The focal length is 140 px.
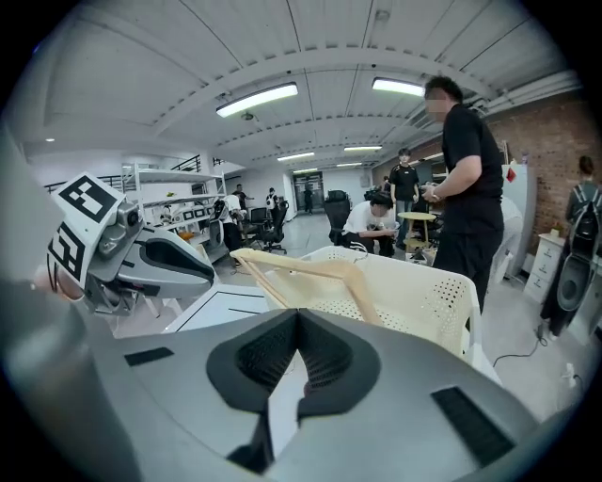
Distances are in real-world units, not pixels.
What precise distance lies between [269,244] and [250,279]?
1001 mm

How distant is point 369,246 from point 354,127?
11.966 feet

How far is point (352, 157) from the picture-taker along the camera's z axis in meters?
5.053

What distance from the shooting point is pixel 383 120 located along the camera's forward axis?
2.657 m

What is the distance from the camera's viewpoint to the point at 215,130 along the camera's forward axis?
2.625m

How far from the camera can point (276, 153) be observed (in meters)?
5.078

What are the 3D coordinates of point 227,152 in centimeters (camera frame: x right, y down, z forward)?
(-232.0, -283.6, 397.9)

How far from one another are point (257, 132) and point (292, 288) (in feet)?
13.830

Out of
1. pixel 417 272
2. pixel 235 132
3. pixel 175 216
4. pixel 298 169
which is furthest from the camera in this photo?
pixel 298 169

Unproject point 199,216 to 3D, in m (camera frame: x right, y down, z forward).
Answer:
(-1.991, -0.441, 2.554)

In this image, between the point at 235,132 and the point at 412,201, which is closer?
the point at 412,201

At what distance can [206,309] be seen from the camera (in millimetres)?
409

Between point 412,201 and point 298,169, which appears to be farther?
point 298,169

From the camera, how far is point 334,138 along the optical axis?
159.46 inches

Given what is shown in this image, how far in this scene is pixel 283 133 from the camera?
11.214 feet

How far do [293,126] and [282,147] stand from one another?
147.6 centimetres

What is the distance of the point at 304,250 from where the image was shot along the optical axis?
310.3 centimetres
